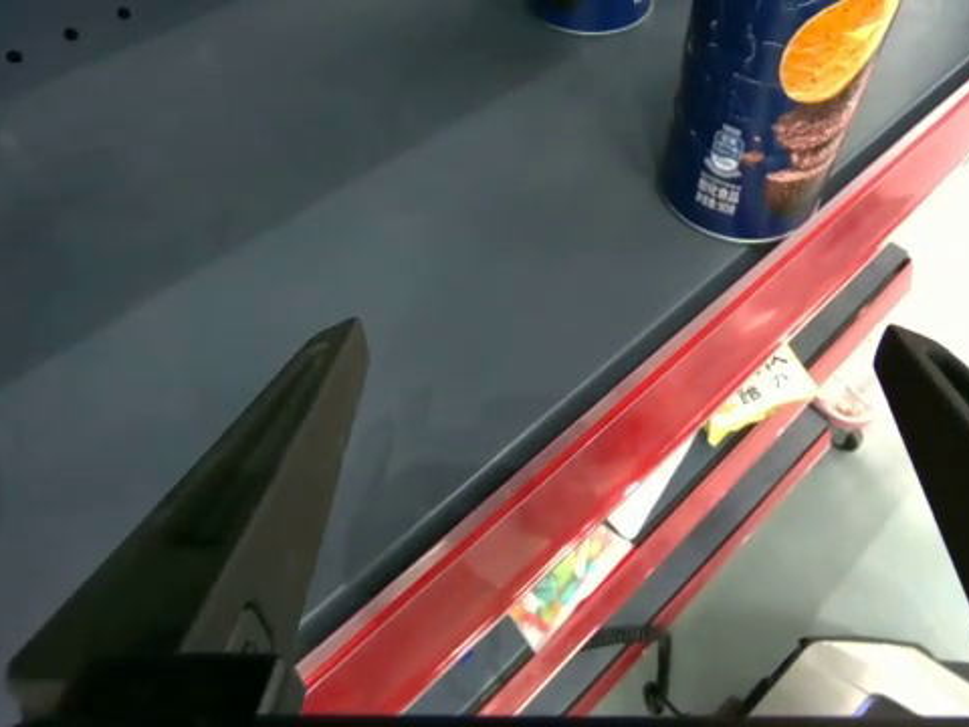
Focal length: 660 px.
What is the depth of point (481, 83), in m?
0.32
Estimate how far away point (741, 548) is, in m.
1.11
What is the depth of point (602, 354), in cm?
24.2
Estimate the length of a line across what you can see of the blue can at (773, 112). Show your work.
True size ≈ 5.9 cm
Endpoints: (677, 95), (846, 126)
Size in the image = √((846 - 677)² + (126 - 95)²) = 172 px
